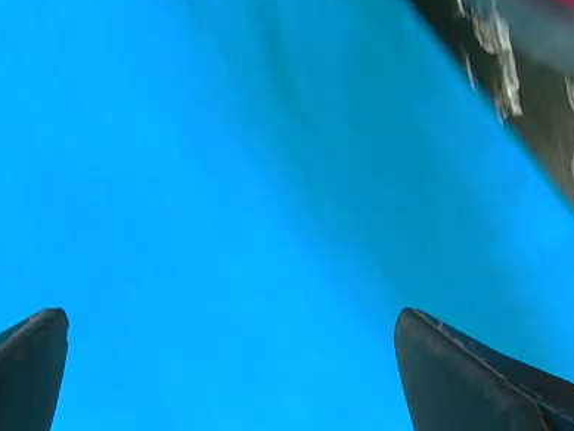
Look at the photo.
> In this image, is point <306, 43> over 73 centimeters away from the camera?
No.
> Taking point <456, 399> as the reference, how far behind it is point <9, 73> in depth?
Around 23.2 centimeters.
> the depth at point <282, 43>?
Around 30.7 centimeters.
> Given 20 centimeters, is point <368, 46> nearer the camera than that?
No.
